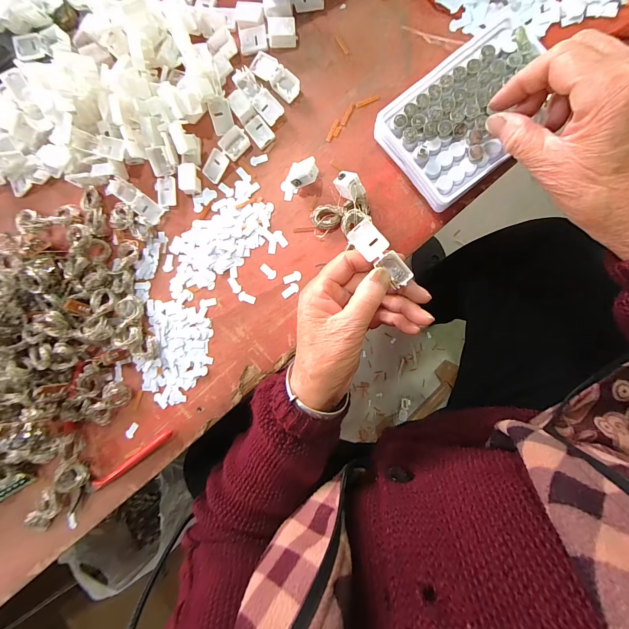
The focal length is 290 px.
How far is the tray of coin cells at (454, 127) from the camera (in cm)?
24.4
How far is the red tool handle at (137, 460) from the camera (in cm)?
29.3
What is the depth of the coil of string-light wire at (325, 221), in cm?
26.8
